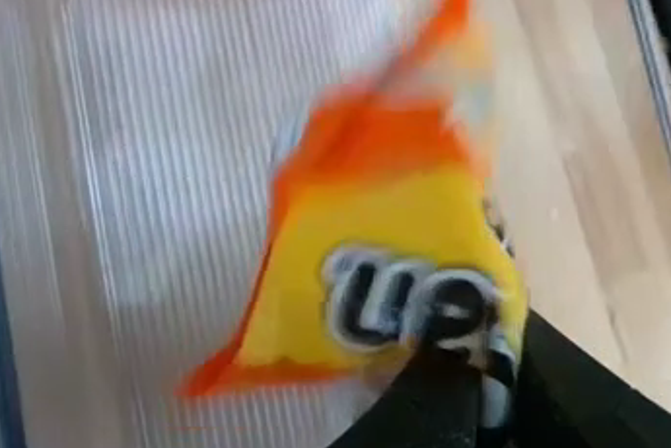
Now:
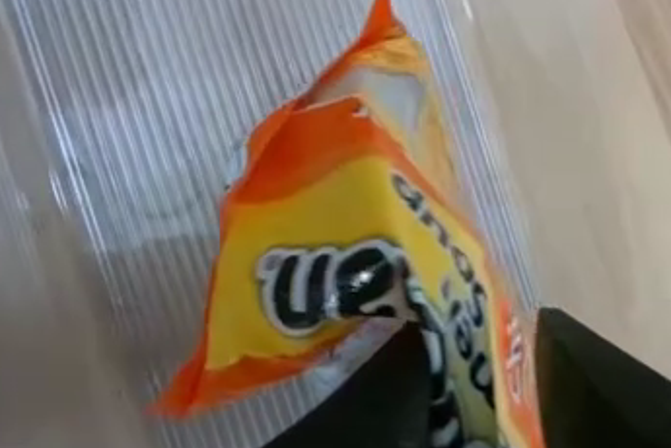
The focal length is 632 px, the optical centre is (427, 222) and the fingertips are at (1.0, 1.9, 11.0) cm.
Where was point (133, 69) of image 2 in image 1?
[157, 130]
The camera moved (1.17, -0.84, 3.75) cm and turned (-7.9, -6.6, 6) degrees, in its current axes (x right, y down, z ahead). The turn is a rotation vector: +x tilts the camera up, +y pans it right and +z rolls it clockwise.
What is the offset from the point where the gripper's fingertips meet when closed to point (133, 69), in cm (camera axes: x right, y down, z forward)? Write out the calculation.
Same point in image 1: (157, 130)
Lens distortion: small
With the camera's turn undone = (157, 130) rotated by (7.9, 6.6, -6) degrees = (221, 70)
Parallax in x = 221 − 133 = 88 px
Pixels from centre = 221 − 427 = -206 px
Depth = (focal length × move right − pixels from centre × move ahead) / parallax = (632 × 1.17 − (-206) × 3.75) / 88 = (739.44 − (-772.5)) / 88 = 1511.94 / 88 = 17.2 cm
Right of the camera = (x − centre x) × depth / focal length = (133 − 427) × 17.2 / 632 = -8.0 cm
Down from the camera = (y − centre y) × depth / focal length = (69 − 222) × 17.2 / 632 = -4.2 cm
From the fingertips = (right, down, depth) − fingertips = (-8.0, -4.2, 17.2) − (1.0, 1.9, 11.0) = (-9.0, -6.1, 6.2) cm
If I closed now, would that point be between the fingertips? no
